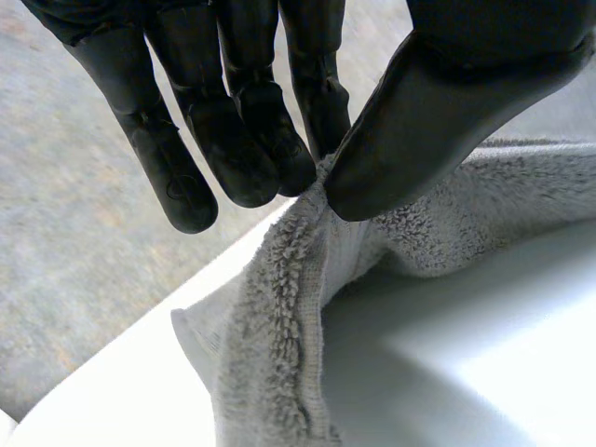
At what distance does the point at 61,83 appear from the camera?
0.490 m

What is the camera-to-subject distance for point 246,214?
60.3 centimetres

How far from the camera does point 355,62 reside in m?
0.667

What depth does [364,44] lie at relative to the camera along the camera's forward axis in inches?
26.48

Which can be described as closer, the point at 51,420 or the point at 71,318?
the point at 51,420

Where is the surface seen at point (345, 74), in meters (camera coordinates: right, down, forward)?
(0.085, -0.277, 0.661)

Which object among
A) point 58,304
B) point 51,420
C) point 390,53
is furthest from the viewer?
point 390,53

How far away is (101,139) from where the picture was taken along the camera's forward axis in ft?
1.683

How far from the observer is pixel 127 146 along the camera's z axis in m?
0.527

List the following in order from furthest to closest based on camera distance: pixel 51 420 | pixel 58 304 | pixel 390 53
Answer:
pixel 390 53
pixel 58 304
pixel 51 420

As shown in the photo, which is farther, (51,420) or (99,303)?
(99,303)

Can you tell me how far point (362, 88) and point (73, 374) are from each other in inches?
25.97

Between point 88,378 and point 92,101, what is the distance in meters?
0.373

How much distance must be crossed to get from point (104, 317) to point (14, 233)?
0.163 metres

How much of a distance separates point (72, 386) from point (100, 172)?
0.949 ft

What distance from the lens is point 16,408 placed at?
0.489 metres

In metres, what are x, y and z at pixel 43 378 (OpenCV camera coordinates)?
(-0.356, 0.212, 0.505)

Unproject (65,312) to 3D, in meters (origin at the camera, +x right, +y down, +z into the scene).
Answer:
(-0.328, 0.121, 0.510)

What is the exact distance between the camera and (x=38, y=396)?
502mm

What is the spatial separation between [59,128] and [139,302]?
26.8 cm

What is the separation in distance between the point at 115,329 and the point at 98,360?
50 mm

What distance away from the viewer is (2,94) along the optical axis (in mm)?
466
